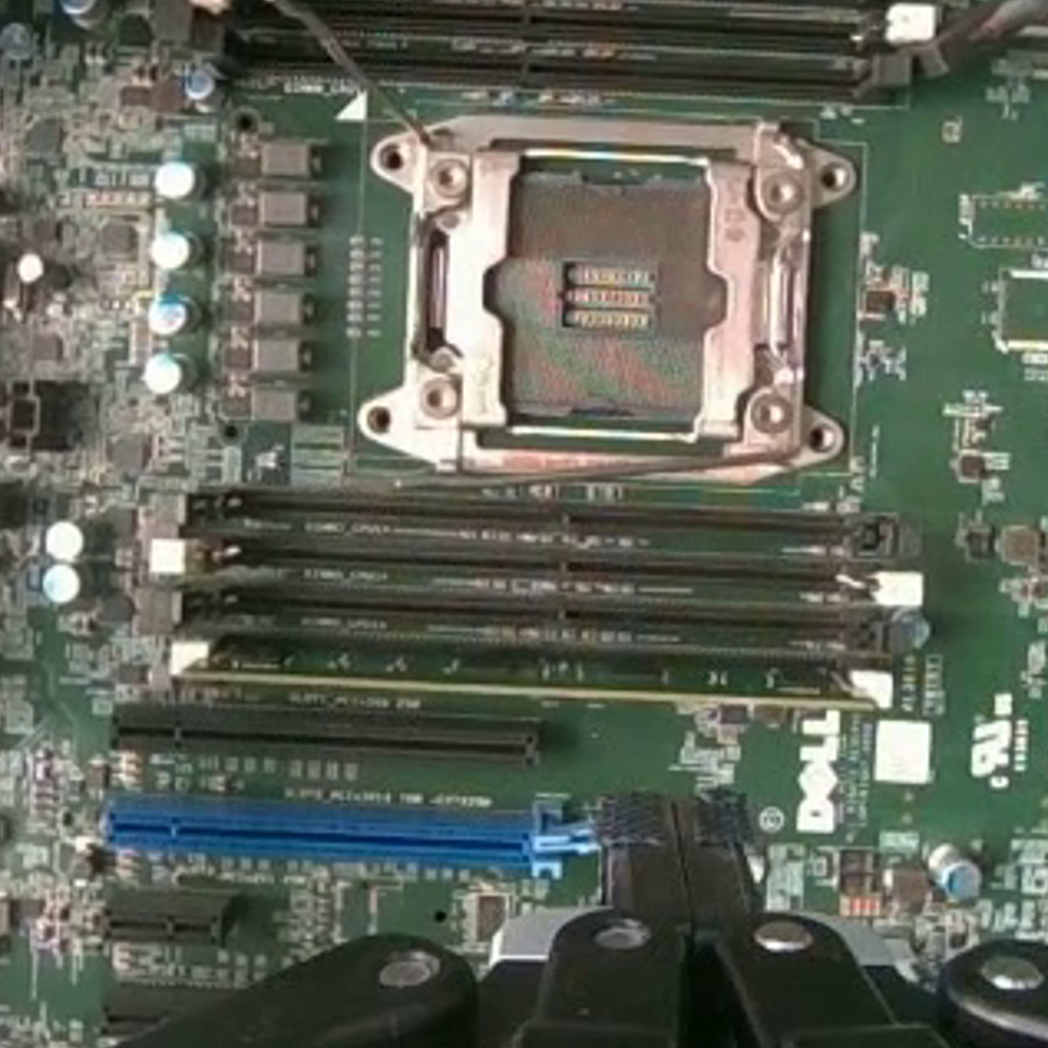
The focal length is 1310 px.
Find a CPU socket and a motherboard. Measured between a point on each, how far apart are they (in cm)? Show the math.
CPU socket: pixel (606, 289), depth ≈ 27.9 cm
Motherboard: pixel (533, 381), depth ≈ 27.9 cm
Difference across the image ≈ 2.5 cm
Depth difference = 27.9 - 27.9 = 0.0 cm
Distance = √(difference across the image² + depth difference²) = √(2.5² + 0.0²) = 2.5 cm
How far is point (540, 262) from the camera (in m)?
0.28
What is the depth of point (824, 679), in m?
0.28
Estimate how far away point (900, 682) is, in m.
0.28
